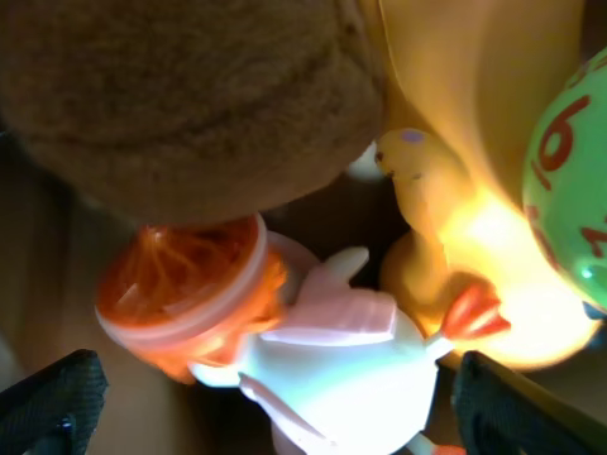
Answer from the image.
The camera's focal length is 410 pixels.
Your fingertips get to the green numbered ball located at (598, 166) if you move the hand 0.054 m to the right, 0.052 m up and 0.007 m back.
